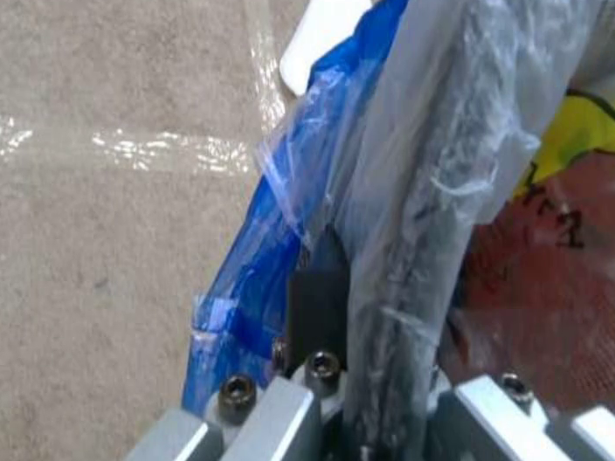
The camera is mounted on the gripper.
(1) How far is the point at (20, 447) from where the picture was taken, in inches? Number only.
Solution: 14.7
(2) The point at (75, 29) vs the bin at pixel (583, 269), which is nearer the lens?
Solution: bin at pixel (583, 269)
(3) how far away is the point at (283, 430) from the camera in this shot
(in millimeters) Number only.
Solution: 77
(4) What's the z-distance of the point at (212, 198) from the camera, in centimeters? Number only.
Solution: 54.4
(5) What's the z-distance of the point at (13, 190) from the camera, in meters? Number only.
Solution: 0.442
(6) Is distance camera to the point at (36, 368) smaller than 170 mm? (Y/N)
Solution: N
